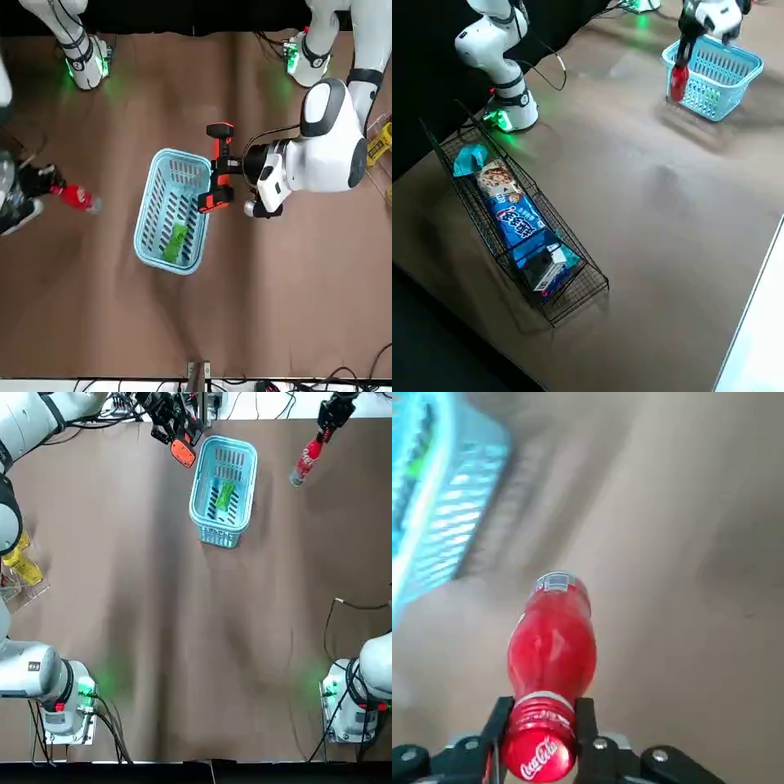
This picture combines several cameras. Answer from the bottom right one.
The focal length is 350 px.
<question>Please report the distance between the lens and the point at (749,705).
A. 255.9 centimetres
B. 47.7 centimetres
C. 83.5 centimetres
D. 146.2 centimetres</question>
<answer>B</answer>
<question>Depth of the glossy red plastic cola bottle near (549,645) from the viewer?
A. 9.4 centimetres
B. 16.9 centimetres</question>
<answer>B</answer>
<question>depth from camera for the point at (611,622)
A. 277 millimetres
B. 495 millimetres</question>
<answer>B</answer>
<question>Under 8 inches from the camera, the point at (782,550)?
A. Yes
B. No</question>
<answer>B</answer>
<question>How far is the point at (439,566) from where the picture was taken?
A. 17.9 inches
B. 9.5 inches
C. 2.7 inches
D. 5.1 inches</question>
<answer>A</answer>
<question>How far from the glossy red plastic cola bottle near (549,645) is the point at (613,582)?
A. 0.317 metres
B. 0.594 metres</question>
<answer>A</answer>
